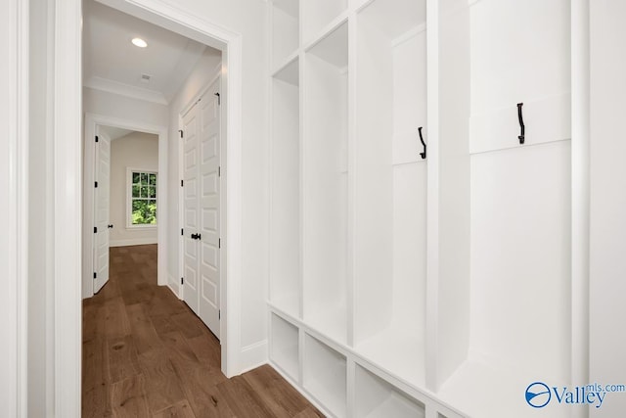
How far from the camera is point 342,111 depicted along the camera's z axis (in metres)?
1.96

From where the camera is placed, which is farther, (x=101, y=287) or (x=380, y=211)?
(x=101, y=287)

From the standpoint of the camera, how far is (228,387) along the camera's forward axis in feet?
5.80

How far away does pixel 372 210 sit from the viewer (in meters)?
1.46

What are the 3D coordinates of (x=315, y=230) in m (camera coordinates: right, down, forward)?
(0.02, 0.15, 1.78)

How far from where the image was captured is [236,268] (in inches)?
75.8

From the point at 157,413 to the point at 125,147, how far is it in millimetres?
7971

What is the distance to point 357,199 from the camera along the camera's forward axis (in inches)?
54.4

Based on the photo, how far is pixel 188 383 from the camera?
5.93 feet

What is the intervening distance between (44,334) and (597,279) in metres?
2.20

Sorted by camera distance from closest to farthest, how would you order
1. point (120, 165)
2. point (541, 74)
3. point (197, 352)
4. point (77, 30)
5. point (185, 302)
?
point (541, 74), point (77, 30), point (197, 352), point (185, 302), point (120, 165)

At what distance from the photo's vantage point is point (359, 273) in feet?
4.58

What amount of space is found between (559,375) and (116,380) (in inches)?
99.8

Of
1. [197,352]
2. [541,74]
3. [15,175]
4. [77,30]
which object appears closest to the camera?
[15,175]

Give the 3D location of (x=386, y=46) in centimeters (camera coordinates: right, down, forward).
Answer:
(44, -98, 158)

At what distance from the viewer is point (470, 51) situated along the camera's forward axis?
4.30 feet

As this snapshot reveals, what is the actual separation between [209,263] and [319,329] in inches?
61.7

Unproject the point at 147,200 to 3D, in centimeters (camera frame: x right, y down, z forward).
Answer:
(-511, -27, 812)

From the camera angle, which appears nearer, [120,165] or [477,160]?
[477,160]

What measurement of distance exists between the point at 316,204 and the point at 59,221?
1376 mm

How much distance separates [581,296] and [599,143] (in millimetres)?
455

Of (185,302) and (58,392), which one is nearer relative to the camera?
(58,392)

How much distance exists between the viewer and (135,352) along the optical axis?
2.19m
